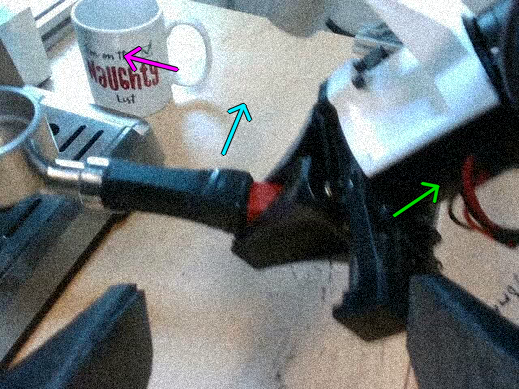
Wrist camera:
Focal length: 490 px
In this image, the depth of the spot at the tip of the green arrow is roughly 0.175 m.
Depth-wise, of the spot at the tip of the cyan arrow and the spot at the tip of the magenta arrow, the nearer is the spot at the tip of the magenta arrow.
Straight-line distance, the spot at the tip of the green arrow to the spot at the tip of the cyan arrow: 0.363 m.
